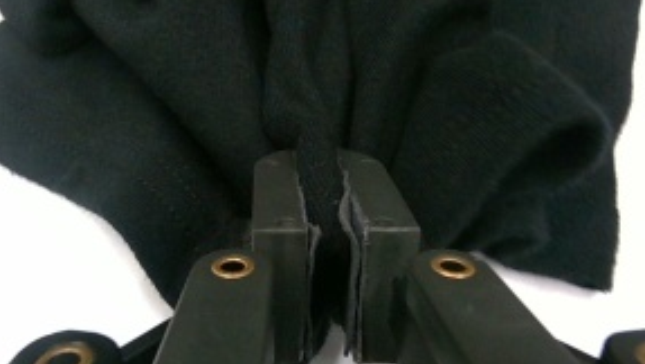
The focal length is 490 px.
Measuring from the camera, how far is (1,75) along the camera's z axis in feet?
0.50

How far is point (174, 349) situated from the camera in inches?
2.32

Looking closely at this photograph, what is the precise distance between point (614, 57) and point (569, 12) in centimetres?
1.8

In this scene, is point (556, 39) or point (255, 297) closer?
point (255, 297)

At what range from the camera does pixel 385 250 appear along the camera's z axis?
0.283ft

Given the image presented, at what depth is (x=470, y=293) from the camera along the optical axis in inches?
2.81

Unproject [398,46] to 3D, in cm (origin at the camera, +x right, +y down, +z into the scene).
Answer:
(1.9, -3.4, 12.6)

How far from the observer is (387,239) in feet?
0.28

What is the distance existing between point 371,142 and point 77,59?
4.07 inches

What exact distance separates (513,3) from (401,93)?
0.136 ft

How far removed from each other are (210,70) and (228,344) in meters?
0.09

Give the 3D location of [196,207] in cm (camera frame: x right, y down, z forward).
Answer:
(-3.7, 0.8, 14.2)

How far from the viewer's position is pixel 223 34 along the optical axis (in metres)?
0.14

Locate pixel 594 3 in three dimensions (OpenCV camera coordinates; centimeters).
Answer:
(7.4, -4.9, 14.3)

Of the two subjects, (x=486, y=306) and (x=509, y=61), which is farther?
(x=509, y=61)

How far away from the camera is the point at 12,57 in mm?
155

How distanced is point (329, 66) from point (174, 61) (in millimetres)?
42

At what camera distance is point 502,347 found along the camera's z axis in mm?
62

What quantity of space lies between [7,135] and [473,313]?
0.15 m

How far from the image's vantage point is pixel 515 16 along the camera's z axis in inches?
5.45

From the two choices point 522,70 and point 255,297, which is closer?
point 255,297
